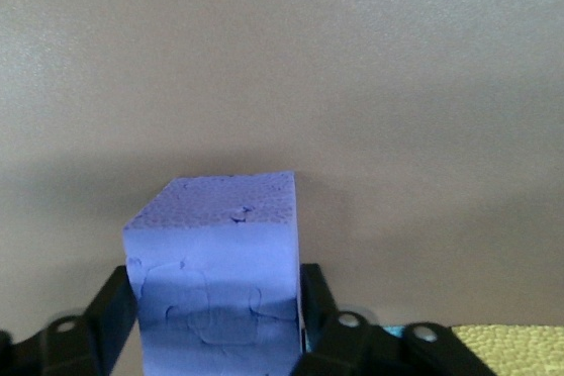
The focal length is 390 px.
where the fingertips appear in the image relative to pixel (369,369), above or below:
above
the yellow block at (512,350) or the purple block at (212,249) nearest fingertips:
purple block
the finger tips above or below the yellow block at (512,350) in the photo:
above
